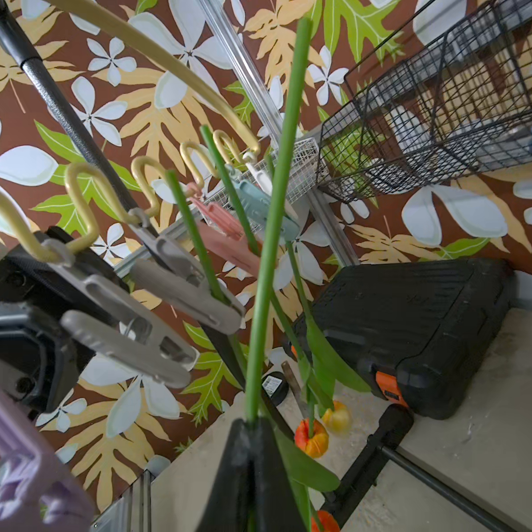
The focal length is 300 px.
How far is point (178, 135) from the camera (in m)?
0.703
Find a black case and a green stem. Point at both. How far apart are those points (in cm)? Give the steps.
Black case: pixel (408, 319), depth ≈ 49.2 cm
Green stem: pixel (301, 42), depth ≈ 9.5 cm
Gap in the image plane ≈ 28.9 cm
Depth gap = 49.2 − 9.5 = 39.7 cm
Distance = √(gap in the image plane² + depth gap²) = √(28.9² + 39.7²) = 49.1 cm
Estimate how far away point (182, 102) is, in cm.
70.2
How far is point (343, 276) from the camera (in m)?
0.747
